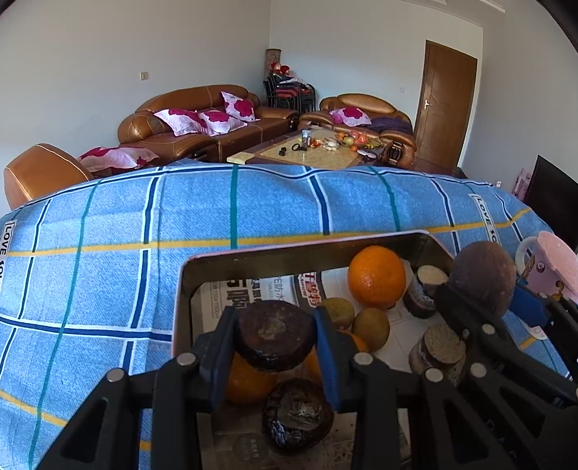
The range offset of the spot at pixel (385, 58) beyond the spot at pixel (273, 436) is two hundred seventy-eight centimetres.
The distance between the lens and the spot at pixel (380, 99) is three hundred seven centimetres.
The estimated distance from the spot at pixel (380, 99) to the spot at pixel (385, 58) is eighty-two centimetres.
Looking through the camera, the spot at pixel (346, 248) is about eighteen centimetres away.
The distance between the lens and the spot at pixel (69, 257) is sixteen centimetres.
